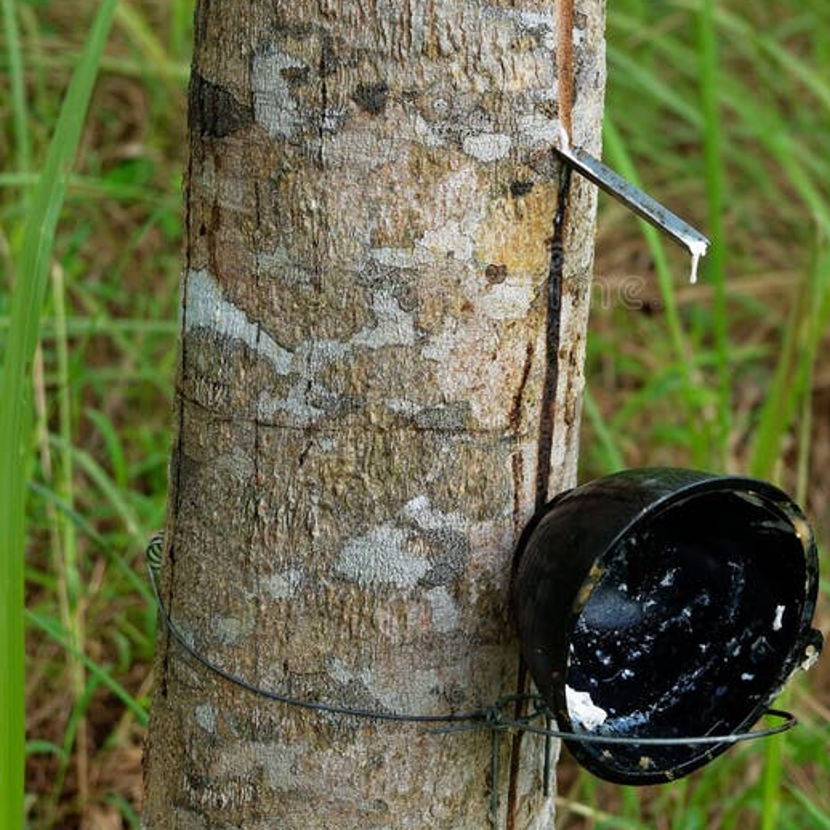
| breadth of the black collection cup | 12.6 cm |
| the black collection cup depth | 81.8 cm |
